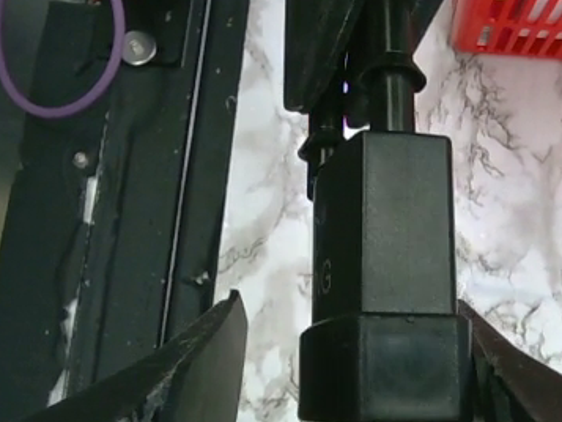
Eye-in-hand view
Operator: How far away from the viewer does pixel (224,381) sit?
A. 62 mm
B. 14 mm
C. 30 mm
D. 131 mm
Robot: D
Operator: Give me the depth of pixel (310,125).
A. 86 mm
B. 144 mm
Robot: B
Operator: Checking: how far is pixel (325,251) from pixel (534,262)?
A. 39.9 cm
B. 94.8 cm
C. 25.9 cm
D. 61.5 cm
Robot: A
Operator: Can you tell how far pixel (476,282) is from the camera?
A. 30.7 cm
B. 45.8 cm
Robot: B
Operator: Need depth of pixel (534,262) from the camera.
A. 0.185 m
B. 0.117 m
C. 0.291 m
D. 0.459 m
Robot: D
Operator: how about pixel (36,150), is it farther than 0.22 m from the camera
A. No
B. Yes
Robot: B
